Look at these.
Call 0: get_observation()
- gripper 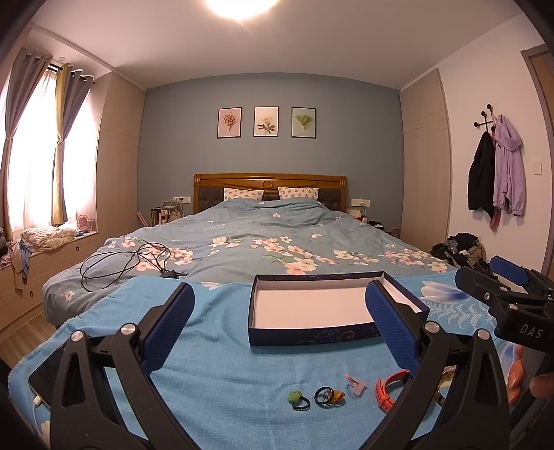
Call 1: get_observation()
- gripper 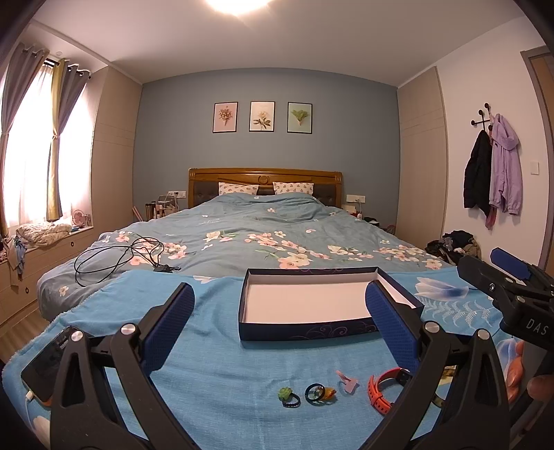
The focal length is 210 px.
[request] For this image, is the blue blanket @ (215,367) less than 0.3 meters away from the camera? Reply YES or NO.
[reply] YES
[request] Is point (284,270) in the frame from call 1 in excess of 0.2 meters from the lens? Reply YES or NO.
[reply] YES
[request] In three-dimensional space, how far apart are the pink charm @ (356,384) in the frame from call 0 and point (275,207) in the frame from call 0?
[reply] 1.92 meters
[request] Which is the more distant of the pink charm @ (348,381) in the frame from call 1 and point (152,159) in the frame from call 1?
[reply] point (152,159) in the frame from call 1
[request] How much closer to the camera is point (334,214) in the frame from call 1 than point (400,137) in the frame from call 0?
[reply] 0.44 meters
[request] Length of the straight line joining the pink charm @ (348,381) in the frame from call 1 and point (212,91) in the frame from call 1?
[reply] 2.89 meters
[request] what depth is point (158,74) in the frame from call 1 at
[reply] 1.99 meters
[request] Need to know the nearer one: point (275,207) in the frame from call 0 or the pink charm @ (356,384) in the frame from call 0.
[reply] the pink charm @ (356,384) in the frame from call 0
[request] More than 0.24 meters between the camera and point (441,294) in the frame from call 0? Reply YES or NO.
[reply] YES
